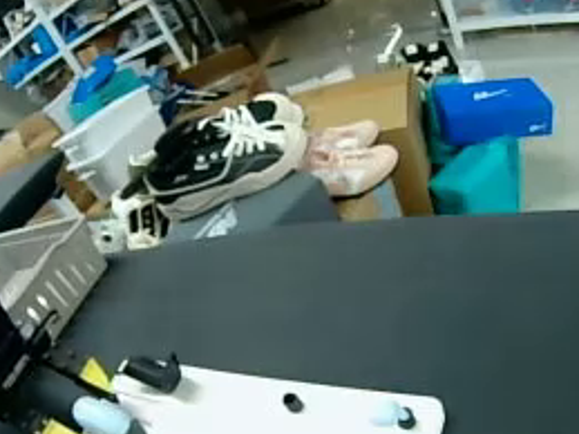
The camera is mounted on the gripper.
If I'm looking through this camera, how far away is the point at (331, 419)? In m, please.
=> 0.283 m
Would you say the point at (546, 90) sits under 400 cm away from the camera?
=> Yes
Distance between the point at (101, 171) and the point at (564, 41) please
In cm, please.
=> 261.7 cm
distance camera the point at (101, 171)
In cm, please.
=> 176.1 cm
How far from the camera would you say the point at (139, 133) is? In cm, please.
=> 187.2 cm
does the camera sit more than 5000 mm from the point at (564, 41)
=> No
